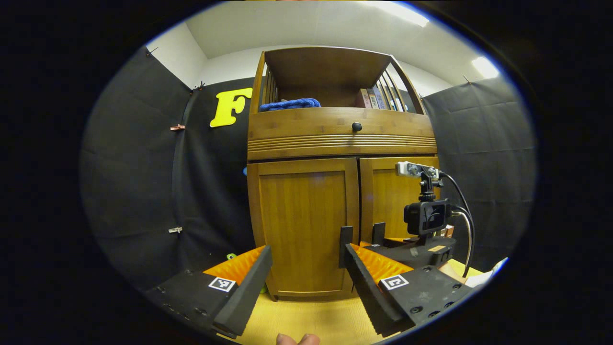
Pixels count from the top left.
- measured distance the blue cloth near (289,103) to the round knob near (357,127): 23cm
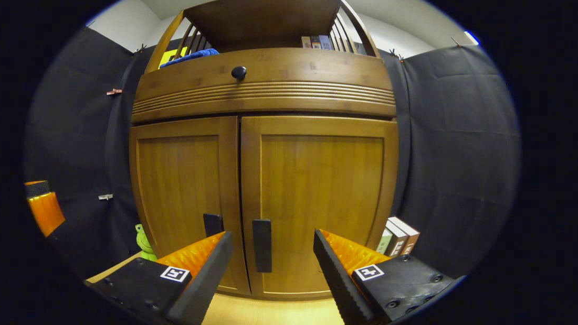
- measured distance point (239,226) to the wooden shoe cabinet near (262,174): 12cm
